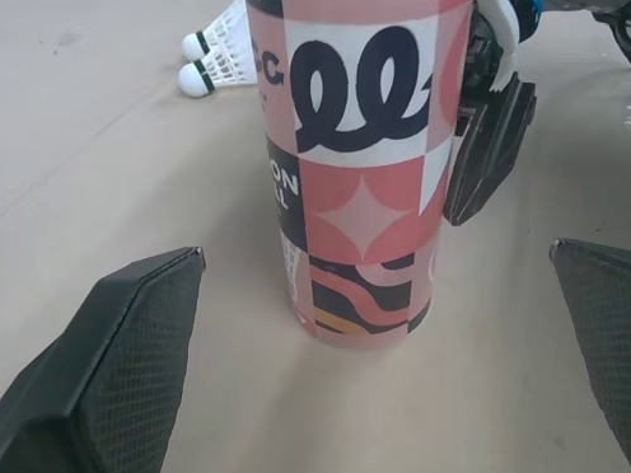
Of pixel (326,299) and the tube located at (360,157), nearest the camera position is the tube located at (360,157).
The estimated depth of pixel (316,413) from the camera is 7.4 inches.
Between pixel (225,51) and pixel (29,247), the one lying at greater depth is pixel (225,51).
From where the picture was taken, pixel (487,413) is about 7.2 inches away.
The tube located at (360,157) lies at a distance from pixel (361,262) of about 1.7 inches.
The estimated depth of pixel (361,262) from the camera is 6.8 inches.
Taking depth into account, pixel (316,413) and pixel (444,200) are 3.6 inches apart.
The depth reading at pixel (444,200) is 7.0 inches.
